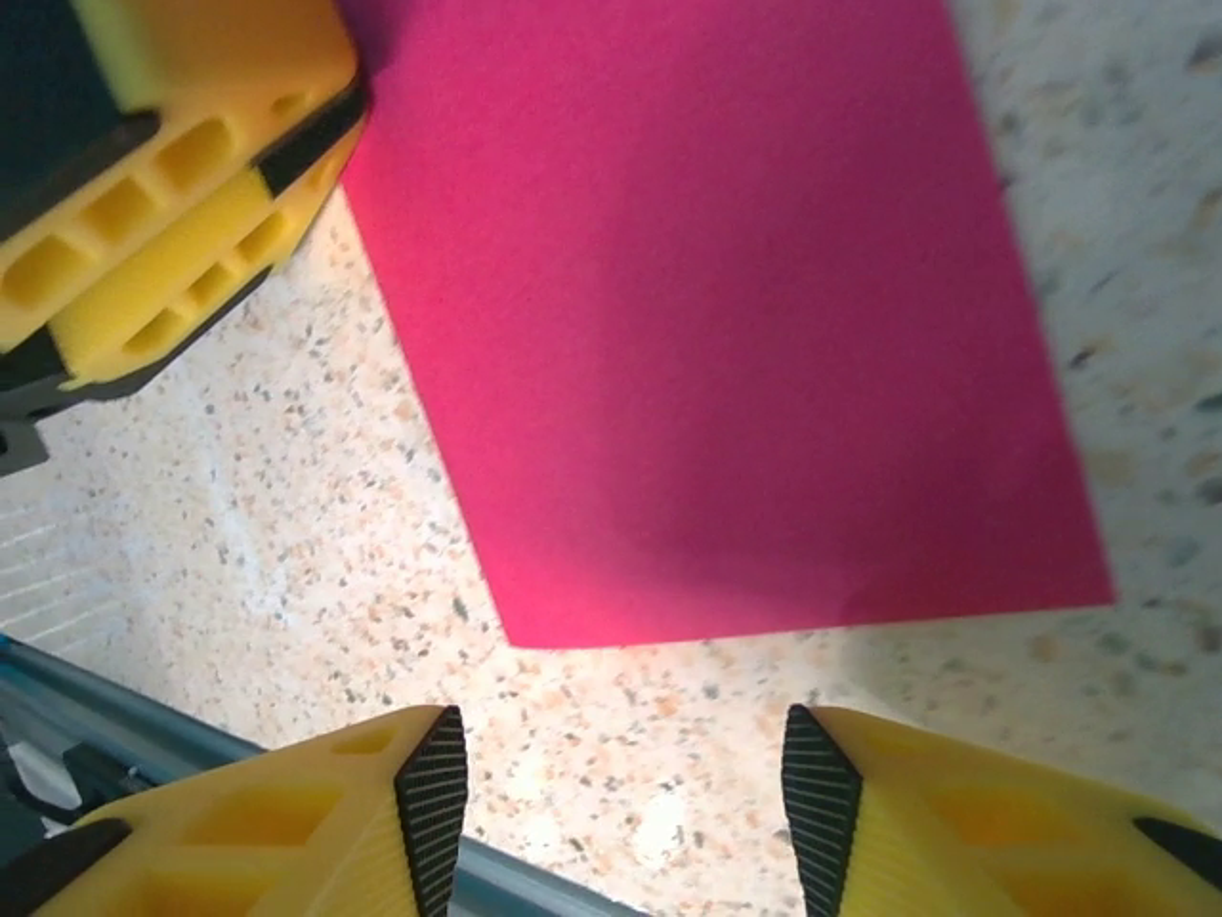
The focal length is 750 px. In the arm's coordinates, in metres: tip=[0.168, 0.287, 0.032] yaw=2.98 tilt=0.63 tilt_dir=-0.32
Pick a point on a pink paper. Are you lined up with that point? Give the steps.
Pink paper: pixel (690, 243)
Where the gripper would land if it went straight down: (723, 647)
Error right in the image ≈ -0.006 m
Error up in the image ≈ 0.058 m
Image right, in the arm's axes = (cos(yaw), sin(yaw)) = (cos(2.98), sin(2.98)) = (-0.987, 0.161)
Image up, in the arm's axes = (-sin(yaw), cos(yaw)) = (-0.161, -0.987)
Move = error right * image right + error up * image up = -0.006 * (-0.987, 0.161) + 0.058 * (-0.161, -0.987) = (-0.003, -0.058) m
Goal = tip + move = (0.168, 0.287) + (-0.003, -0.058) = (0.165, 0.229) m
Length of the move = sqrt((-0.003)^2 + (-0.058)^2) = 0.058 m
Lined up (within 0.02 m)? 0.058 >= 0.02, so no
